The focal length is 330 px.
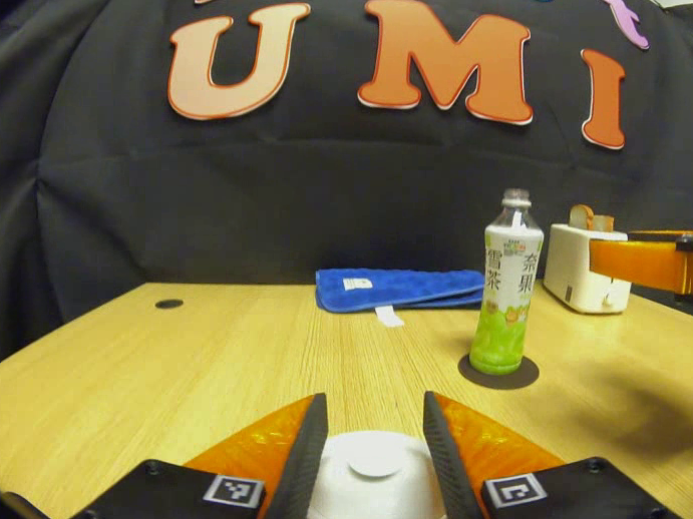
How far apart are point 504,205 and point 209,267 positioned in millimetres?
588

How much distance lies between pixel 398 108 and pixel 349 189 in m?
0.203

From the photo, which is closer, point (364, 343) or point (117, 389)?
point (117, 389)

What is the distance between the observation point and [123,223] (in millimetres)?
586

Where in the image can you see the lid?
(375, 491)

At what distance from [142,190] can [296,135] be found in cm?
35.4

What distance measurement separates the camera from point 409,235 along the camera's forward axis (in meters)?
0.616

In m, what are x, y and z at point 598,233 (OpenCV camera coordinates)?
(0.408, -0.049, 0.404)

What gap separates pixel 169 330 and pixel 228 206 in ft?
0.994

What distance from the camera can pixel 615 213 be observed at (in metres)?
0.545

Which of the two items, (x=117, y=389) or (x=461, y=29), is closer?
(x=117, y=389)

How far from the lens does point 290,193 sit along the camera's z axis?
0.604 m

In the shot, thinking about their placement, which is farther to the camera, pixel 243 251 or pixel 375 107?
pixel 243 251

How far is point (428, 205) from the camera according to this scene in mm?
594

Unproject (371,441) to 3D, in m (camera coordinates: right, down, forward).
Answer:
(0.012, 0.112, 0.148)

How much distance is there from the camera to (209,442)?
21.0 centimetres

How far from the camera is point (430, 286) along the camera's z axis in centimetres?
56.7

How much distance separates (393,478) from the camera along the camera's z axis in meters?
0.116
